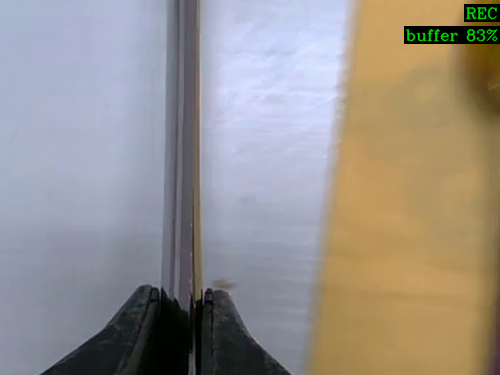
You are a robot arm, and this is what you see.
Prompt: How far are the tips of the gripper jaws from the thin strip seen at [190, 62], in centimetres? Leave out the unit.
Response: 7.9

